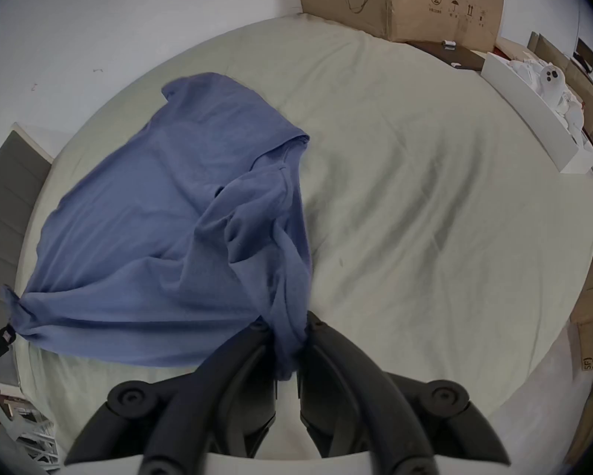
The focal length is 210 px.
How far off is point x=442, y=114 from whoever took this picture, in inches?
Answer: 7.9
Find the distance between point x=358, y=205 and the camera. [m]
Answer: 0.171
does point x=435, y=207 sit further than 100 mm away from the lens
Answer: Yes.
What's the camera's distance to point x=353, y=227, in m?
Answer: 0.165
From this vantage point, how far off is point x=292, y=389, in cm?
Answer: 12.8
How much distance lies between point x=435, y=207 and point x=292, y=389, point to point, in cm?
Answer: 18.7
